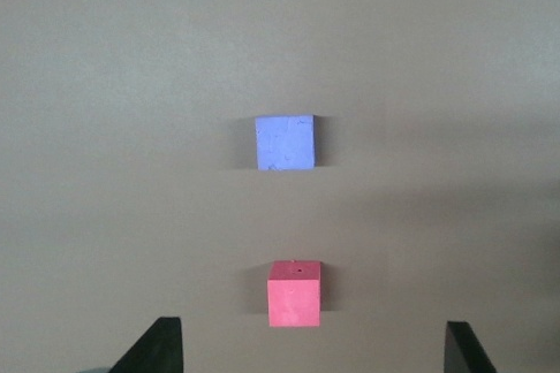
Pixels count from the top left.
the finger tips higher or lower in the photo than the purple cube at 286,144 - lower
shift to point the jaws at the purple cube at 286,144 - 5.1 centimeters left, then 7.0 centimeters up
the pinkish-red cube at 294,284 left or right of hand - left
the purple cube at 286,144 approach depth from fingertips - 32.7 centimeters
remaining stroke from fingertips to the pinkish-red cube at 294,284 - 34.5 centimeters
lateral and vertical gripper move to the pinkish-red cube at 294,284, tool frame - 4.6 centimeters left, then 9.2 centimeters down
